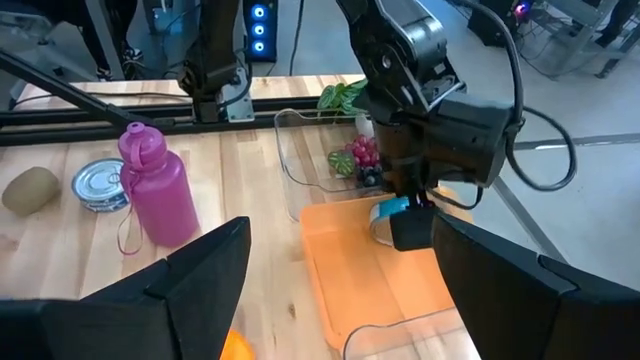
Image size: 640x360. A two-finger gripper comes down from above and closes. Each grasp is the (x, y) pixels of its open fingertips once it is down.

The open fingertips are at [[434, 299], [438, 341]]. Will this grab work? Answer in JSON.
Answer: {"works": true}

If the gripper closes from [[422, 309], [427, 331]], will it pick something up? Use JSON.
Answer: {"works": true}

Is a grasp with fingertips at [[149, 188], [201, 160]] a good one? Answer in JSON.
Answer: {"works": false, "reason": "misses"}

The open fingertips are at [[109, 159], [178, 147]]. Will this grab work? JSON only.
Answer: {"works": true}

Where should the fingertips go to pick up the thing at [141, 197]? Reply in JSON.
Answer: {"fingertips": [[101, 160], [185, 147]]}

